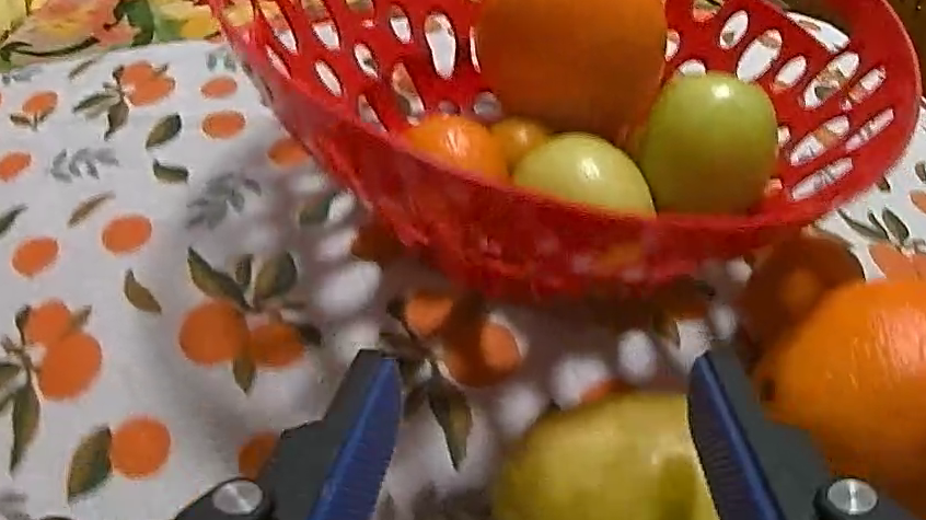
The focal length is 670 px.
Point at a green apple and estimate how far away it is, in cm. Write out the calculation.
Position in the image: (708, 150)
Endpoints: (639, 142), (777, 142)
Size in the image = 777 - 639 = 138 px
Physical size ≈ 4.9 cm
Distance = focal length · physical size / size in the image = 670 · 4.9 / 138 = 23.8 cm
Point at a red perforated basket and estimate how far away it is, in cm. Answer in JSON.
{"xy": [344, 7], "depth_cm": 26.3}
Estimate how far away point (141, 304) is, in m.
0.199
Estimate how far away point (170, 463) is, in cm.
16.0
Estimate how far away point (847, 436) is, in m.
0.137
